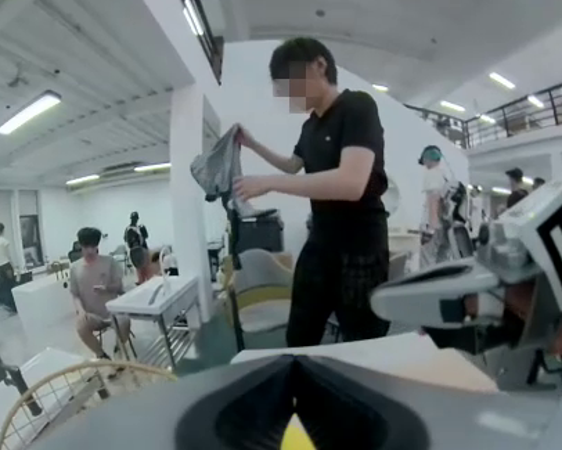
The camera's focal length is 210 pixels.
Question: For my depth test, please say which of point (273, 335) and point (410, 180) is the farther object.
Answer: point (410, 180)

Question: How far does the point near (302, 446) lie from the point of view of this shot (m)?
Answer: 0.23 m

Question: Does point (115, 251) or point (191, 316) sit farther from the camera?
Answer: point (115, 251)

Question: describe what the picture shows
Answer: A wide-angle view of a bright white indoor space where a person in a black polo shirt holds up a grey cloth next to some chairs, with someone seated on the left and other people in the background.

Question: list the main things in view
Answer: Several people, a grey cloth, chairs, a white table with a sink-like top, a wicker-like basket edge, ceiling lights, railings and dark gripper jaws.

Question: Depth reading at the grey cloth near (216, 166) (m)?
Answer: 1.12 m

